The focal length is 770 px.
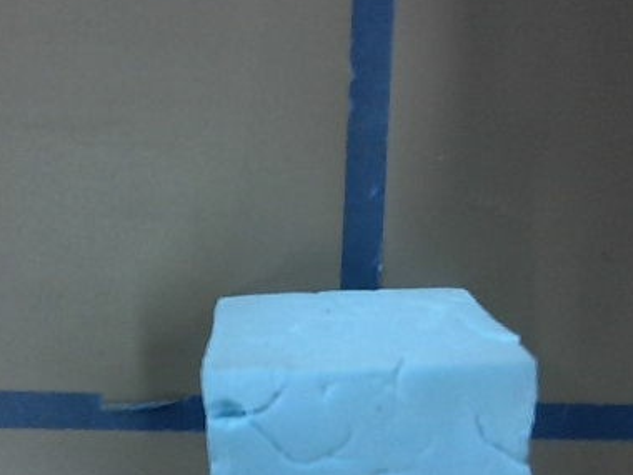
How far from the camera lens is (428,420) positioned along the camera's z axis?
135mm

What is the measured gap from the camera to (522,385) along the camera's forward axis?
135 mm

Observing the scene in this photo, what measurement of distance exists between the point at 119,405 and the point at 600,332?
0.123 metres

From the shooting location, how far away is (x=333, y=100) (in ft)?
0.605

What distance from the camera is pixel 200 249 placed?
18.8 centimetres

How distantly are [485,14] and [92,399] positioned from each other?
13.4 centimetres

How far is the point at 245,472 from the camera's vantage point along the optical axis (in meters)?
0.134

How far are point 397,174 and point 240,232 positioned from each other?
1.59 inches

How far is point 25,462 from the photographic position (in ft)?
0.638

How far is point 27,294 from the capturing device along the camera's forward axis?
188mm

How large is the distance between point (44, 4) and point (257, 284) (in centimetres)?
8.2

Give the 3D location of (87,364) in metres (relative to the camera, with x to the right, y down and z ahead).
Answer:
(-0.058, 0.032, 0.191)

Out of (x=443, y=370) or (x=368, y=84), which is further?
(x=368, y=84)

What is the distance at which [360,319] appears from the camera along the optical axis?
16.5 centimetres

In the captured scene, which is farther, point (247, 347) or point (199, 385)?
point (199, 385)

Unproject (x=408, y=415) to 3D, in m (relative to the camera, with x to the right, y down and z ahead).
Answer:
(0.016, 0.031, 0.134)

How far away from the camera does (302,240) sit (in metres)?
0.189

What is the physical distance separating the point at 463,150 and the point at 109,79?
0.282 ft

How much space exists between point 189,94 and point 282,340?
0.219 ft

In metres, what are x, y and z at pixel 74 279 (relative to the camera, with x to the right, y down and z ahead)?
(-0.060, 0.010, 0.188)

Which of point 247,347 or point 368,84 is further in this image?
point 368,84
